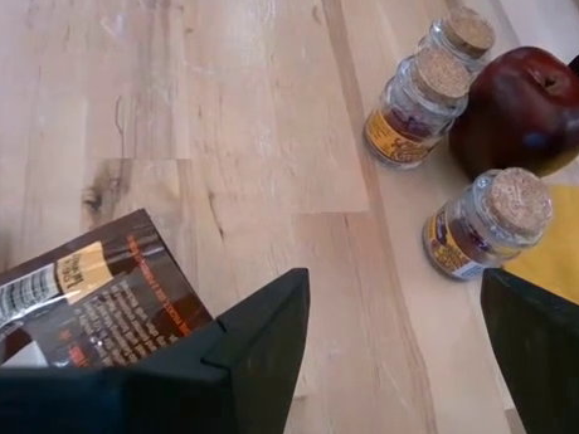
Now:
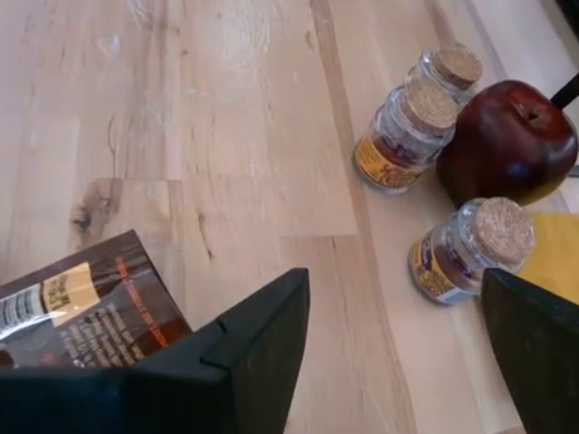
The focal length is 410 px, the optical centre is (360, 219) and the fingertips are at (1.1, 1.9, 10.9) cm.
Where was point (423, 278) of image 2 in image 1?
[438, 253]
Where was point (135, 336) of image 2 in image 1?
[148, 313]
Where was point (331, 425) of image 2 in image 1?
[348, 400]
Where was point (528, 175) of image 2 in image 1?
[544, 144]
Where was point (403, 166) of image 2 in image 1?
[415, 140]
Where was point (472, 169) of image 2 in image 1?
[486, 140]
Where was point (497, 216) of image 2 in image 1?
[513, 186]
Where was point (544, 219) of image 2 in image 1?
[562, 192]
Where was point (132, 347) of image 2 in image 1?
[146, 324]
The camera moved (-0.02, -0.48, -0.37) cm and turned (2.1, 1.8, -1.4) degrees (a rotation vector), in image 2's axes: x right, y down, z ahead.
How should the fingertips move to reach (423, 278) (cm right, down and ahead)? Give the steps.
Same point in image 1: (438, 253)
Lens distortion: small
Corrected for the turn = (438, 253) rotated by (-2.1, -1.8, 1.4) degrees = (424, 270)
Shift in y = 270 - 278 = -8 px, too small to triangulate
Estimated depth ≈ 21.1 cm
Right of the camera = (x - centre x) × depth / focal length = (423 - 360) × 21.1 / 410 = 3.2 cm
Down from the camera = (y - centre y) × depth / focal length = (278 - 219) × 21.1 / 410 = 3.0 cm
Offset = (right, down, depth) - fingertips = (3.2, 3.0, 21.1) - (1.1, 1.9, 10.9) = (2.1, 1.1, 10.2) cm
Between the fingers? no
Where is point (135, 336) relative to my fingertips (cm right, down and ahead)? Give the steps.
Same point in image 1: (148, 313)
Lens distortion: small
Corrected for the turn = (148, 313) rotated by (-2.1, -1.8, 1.4) degrees = (127, 325)
Shift in y = 325 - 336 = -11 px
Pixels from centre = 325 - 219 = 106 px
Depth = (focal length × move down - pixels from centre × move ahead) / shift = (410 × (-0.48) - 106 × (-0.37)) / (-11) = (-196.8 - (-39.22)) / (-11) = -157.58 / (-11) = 14.3 cm
Right of the camera = (x - centre x) × depth / focal length = (135 - 360) × 14.3 / 410 = -7.8 cm
Down from the camera = (y - centre y) × depth / focal length = (336 - 219) × 14.3 / 410 = 4.1 cm
Offset = (right, down, depth) - fingertips = (-7.8, 4.1, 14.3) - (1.1, 1.9, 10.9) = (-8.9, 2.2, 3.4) cm
Between the fingers? no
